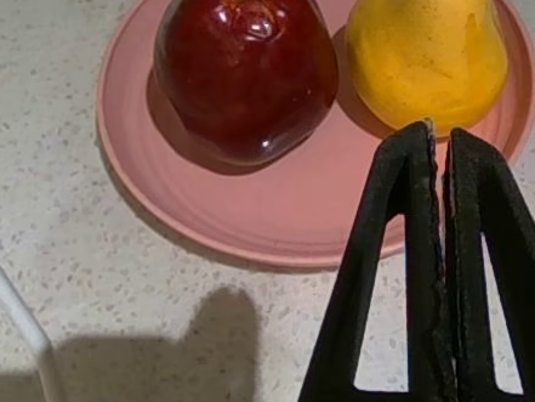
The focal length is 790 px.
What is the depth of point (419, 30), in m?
0.319
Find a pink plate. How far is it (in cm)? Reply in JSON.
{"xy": [272, 214], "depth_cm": 35.2}
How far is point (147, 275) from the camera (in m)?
0.343
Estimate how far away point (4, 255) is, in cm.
34.8
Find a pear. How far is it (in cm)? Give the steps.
Position in the image: (423, 38)
Edge pixels: (347, 52), (499, 32)
Apparent size = √((499 − 347)² + (52 − 32)²) = 153 px
Real size ≈ 6.6 cm
Distance from the camera = focal length × real size ÷ apparent size = 790 × 6.6 ÷ 153 = 34.1 cm
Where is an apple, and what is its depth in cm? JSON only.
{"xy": [245, 66], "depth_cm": 30.5}
